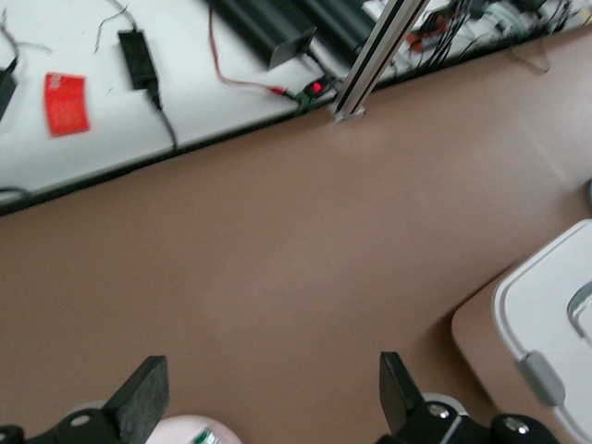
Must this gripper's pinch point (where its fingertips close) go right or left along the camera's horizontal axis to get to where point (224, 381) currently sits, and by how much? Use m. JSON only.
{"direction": "left", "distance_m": 0.093}

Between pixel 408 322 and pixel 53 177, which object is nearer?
pixel 53 177

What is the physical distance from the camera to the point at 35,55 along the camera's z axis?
565 mm

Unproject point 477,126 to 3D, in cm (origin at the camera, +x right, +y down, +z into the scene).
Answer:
(40.9, -22.9, 81.5)

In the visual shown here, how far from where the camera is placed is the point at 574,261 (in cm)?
54.2

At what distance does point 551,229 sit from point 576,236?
23.1cm

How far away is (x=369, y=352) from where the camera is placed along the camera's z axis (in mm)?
565

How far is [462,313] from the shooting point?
1.946 feet

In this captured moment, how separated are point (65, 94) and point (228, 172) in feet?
0.90

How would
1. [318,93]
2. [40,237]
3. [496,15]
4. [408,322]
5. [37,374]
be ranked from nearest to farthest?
[37,374] < [40,237] < [408,322] < [318,93] < [496,15]

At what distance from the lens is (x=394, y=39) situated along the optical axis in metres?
0.55

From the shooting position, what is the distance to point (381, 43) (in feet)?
1.83

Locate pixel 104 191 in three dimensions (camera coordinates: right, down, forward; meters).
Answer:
(-0.293, -0.053, 0.539)

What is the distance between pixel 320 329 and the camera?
1.828ft

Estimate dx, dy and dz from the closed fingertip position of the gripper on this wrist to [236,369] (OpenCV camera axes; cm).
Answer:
(-7.8, 14.0, 34.0)

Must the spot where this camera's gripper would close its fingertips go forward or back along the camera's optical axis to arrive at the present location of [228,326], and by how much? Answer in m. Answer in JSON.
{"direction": "forward", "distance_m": 0.357}

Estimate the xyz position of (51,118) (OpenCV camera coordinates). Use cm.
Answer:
(-37.3, -16.2, 53.5)

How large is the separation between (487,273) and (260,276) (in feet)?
1.43

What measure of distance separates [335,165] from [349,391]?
38.8 cm

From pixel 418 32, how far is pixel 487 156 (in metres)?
0.33

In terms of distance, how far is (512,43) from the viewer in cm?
95.6

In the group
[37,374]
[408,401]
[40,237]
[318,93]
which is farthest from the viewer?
[318,93]

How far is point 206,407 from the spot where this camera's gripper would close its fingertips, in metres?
0.38

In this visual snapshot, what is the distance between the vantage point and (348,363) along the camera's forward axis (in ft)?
1.81

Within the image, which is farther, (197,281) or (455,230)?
(455,230)

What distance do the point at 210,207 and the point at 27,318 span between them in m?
0.28

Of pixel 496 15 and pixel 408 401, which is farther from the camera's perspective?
pixel 496 15
